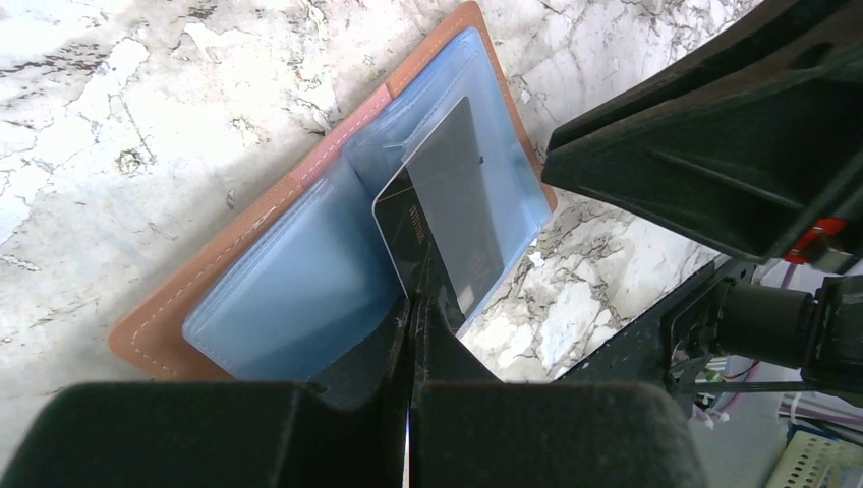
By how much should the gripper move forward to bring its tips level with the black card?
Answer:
1.7 cm
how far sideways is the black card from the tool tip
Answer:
0.7 cm to the right
